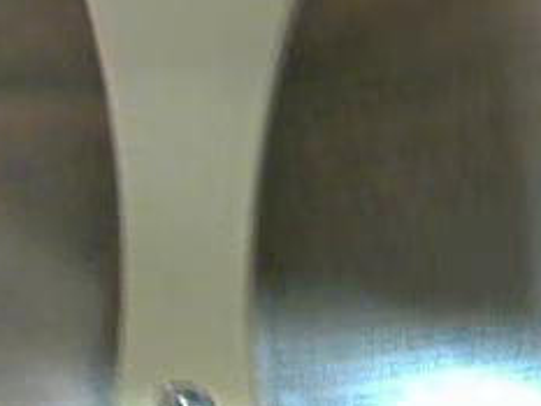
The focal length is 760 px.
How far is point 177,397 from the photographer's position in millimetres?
109

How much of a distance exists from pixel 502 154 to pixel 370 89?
0.075 feet

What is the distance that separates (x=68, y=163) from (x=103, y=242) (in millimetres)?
14

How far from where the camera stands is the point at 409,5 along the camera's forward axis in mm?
113

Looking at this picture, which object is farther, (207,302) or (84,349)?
(84,349)

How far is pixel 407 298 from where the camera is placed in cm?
12.1

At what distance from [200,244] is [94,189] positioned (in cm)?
2.7

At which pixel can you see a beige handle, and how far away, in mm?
(182, 165), 103 mm

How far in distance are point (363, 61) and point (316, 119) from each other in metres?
0.01

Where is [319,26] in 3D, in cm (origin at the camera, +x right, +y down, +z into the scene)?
(0.8, -2.7, 11.5)

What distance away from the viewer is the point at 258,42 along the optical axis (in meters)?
0.10

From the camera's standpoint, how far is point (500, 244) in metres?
0.12

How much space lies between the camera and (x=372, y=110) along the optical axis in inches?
4.57

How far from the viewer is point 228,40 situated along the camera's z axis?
99 millimetres

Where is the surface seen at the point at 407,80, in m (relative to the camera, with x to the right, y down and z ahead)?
(0.021, -0.019, 0.115)

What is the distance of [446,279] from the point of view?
4.72 inches
